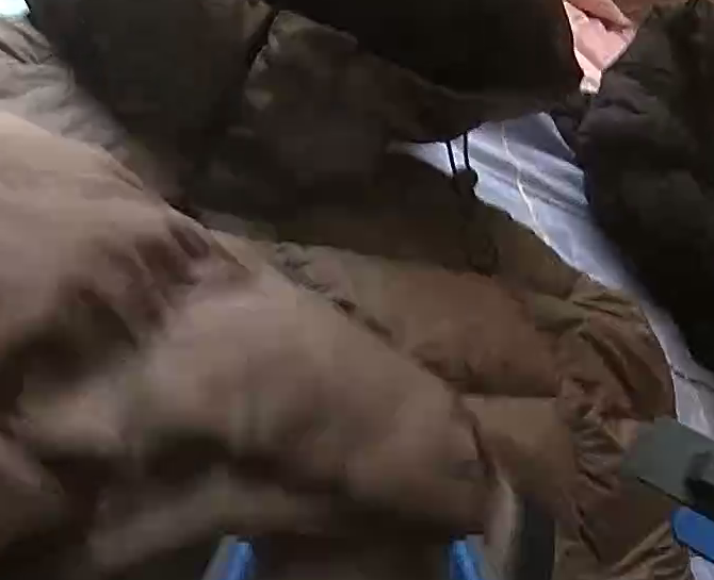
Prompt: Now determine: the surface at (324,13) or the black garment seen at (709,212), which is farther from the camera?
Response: black garment seen at (709,212)

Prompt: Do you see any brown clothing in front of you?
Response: Yes, there is a brown, puffy-looking garment in view.

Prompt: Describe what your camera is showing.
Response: A pile of tan, brown and dark garments lies on a pale bluish surface, with blue gripper tips at the bottom edge of the view.

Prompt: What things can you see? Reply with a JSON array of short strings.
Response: ["brown puffy garment", "tan fabric", "dark garment with a drawcord", "black puffy garment", "pale blue-white surface", "pink item", "grey-green flat object", "blue gripper tips"]

